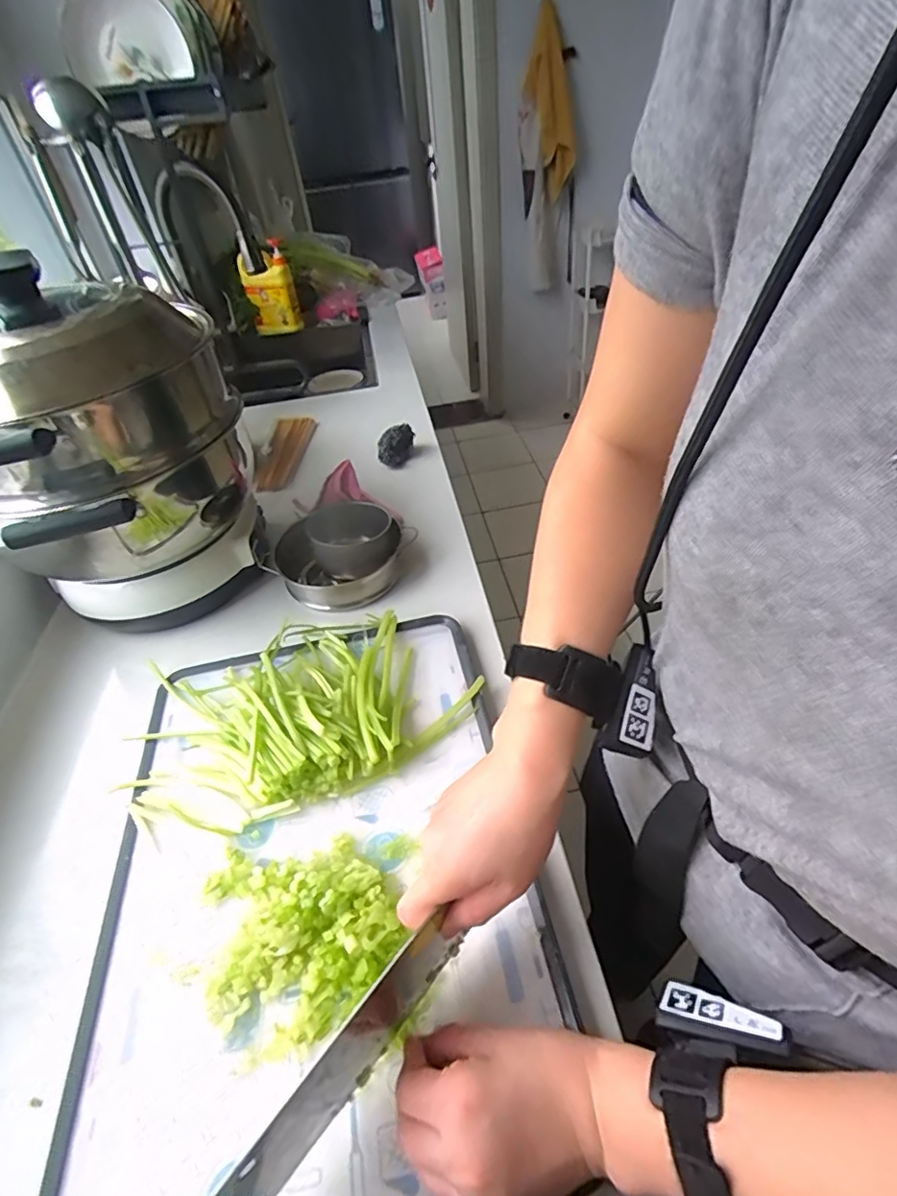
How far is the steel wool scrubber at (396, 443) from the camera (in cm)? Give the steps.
Edges: (395, 424), (395, 469)
True size ≈ 7.6 cm
Apparent size = 469 − 424 = 45 px
Focal length ≈ 540 px
Depth = focal length × true size / apparent size = 540 × 7.6 / 45 = 91.2 cm
